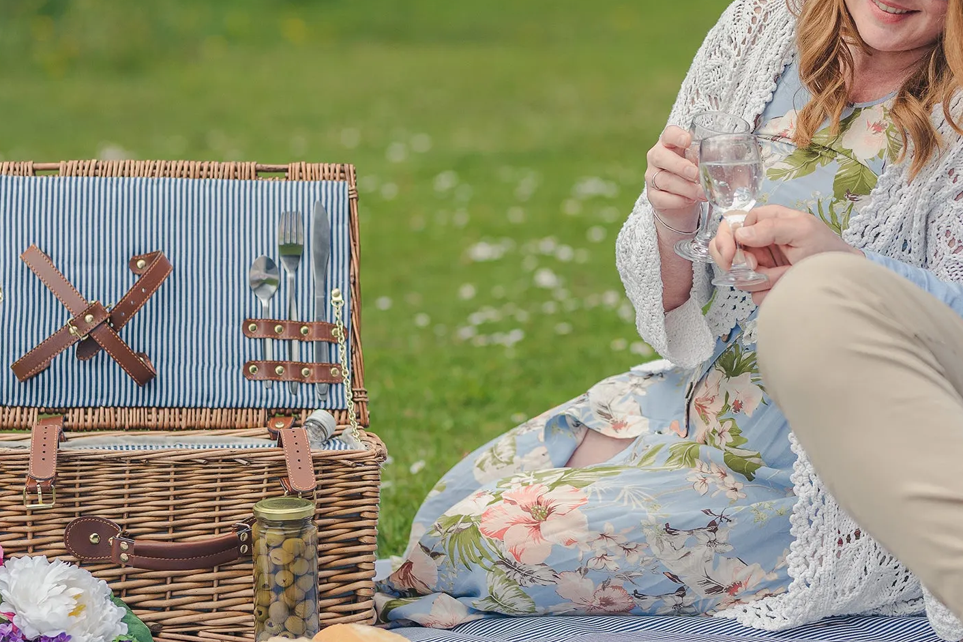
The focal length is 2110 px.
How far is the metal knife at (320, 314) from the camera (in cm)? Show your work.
Edge pixels: (320, 201), (320, 395)
Real span parallel to the image plane ~ 37.0 cm
Apparent span = 395 - 201 = 194 px
Distance from the camera = focal length * real span / apparent span = 2110 * 37.0 / 194 = 402.4 cm
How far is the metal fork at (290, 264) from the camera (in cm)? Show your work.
Edge pixels: (292, 209), (292, 357)
Real span parallel to the image plane ~ 28.0 cm
Apparent span = 357 - 209 = 148 px
Distance from the camera = focal length * real span / apparent span = 2110 * 28.0 / 148 = 399.2 cm
